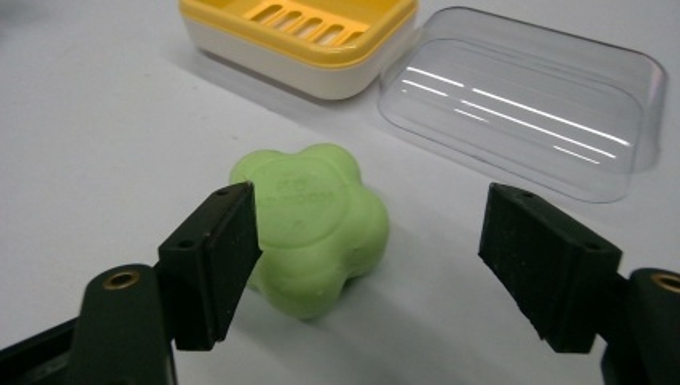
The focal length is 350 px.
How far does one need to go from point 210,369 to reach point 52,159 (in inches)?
5.64

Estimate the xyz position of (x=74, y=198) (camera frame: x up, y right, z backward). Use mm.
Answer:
(-3, -126, -165)

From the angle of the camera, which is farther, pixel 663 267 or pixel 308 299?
pixel 663 267

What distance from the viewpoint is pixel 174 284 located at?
0.213 feet

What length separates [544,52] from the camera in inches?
8.69

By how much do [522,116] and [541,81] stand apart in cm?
3.6

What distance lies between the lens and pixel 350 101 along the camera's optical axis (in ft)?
0.649

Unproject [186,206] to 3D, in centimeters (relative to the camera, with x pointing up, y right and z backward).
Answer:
(-0.6, -7.0, -16.1)

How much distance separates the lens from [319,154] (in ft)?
0.434

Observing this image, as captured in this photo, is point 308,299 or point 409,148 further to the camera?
point 409,148

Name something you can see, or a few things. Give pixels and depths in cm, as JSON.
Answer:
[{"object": "yellow dish", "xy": [300, 40], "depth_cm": 17.3}]

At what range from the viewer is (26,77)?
22.1 cm

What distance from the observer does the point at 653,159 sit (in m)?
0.170

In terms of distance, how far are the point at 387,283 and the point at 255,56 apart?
0.140 metres

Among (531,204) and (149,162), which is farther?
(149,162)

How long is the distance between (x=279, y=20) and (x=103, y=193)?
15.7 cm

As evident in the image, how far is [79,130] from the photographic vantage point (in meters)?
0.191

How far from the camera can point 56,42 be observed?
24.2 cm
